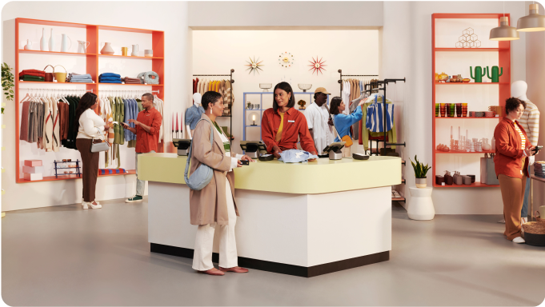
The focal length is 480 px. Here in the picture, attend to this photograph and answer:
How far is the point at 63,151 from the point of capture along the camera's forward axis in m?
7.55

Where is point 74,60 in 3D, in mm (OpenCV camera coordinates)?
(-3177, -1498, 7688)

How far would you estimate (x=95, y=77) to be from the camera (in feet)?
25.0

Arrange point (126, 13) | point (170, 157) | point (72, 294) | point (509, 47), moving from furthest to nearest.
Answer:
point (126, 13)
point (509, 47)
point (170, 157)
point (72, 294)

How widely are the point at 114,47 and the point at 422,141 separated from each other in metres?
5.25

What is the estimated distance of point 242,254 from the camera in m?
4.02

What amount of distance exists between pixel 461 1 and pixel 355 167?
4.07 m

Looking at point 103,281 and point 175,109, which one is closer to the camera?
point 103,281

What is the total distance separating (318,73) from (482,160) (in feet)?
17.8

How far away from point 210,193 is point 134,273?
0.97 meters

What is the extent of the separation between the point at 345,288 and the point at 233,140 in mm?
7827

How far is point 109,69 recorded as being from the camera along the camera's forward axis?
803 cm

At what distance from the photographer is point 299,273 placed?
3766mm

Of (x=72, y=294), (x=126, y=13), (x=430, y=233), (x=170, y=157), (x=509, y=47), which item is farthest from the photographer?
(x=126, y=13)

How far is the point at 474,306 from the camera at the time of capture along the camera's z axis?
10.4 feet

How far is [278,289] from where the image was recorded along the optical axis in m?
3.48

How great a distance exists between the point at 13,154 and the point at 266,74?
6050mm

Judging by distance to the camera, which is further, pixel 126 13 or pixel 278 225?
pixel 126 13

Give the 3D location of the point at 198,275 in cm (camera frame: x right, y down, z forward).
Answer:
(-60, 98, 386)

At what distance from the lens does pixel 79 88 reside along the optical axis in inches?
303

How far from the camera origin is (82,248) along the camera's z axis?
4711 millimetres

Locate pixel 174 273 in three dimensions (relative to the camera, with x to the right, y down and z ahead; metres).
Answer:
(-0.80, 0.98, 3.90)

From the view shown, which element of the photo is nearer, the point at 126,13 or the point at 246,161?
the point at 246,161
